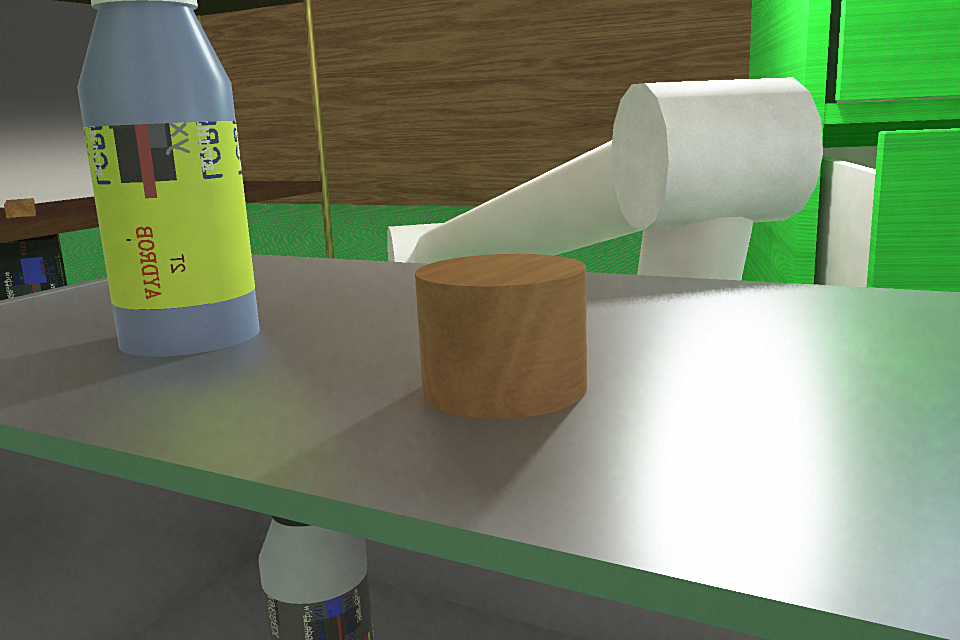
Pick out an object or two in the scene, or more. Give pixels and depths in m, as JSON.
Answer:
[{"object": "bottle", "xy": [314, 583], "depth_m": 0.319}]

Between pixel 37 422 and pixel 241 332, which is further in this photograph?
pixel 241 332

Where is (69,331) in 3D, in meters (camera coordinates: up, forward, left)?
(-0.004, 0.284, 0.146)

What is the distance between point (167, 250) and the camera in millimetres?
240

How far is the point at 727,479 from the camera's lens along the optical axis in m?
0.150

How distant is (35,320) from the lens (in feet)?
0.996

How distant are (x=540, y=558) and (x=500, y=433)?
0.159ft

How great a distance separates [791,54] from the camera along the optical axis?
0.582 meters

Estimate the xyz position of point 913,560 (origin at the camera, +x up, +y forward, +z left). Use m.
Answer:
(-0.036, 0.121, -0.066)

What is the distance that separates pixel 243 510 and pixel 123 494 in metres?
0.088

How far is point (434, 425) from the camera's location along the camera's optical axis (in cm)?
18.3

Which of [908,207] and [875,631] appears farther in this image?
[908,207]

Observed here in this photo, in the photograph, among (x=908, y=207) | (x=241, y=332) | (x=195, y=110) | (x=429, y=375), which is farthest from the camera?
(x=908, y=207)

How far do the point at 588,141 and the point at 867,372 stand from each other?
354.0 centimetres

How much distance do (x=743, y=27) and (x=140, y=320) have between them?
3.395 meters

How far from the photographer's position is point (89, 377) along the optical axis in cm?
23.0

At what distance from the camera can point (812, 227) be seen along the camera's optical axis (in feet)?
1.821

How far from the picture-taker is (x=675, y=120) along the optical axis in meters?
0.353
